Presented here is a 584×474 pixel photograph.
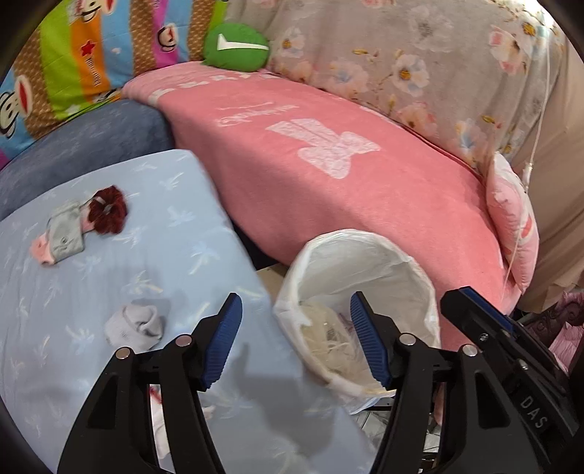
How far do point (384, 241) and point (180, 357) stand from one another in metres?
0.348

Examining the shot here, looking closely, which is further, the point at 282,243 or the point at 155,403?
the point at 282,243

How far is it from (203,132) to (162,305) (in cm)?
42.2

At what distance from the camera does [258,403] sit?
0.184m

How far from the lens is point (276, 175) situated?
1.354ft

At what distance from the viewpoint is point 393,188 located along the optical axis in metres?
0.438

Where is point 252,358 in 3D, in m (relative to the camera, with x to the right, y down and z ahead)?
(-0.049, 0.130, 0.214)

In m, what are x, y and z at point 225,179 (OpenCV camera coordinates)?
(-0.172, -0.142, 0.504)

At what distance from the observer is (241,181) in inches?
18.72

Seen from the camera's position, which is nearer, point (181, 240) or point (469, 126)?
point (181, 240)

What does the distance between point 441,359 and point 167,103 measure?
78.4 cm

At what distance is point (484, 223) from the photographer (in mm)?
471

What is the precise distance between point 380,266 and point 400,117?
2.446 feet

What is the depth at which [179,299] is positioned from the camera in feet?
0.763

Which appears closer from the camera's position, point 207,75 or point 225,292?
point 225,292

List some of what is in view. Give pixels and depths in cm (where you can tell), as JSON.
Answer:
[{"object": "crumpled white tissue", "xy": [135, 324], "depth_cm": 16.2}, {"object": "dark red scrunchie", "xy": [108, 213], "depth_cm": 24.1}, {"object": "light blue tablecloth", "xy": [175, 262], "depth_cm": 26.1}, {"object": "pink blanket", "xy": [347, 171], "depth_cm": 42.1}, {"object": "white liner", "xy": [365, 255], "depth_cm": 38.0}, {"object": "pink pillow", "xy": [514, 218]}]

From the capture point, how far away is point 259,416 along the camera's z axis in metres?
0.174

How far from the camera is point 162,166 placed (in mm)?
370
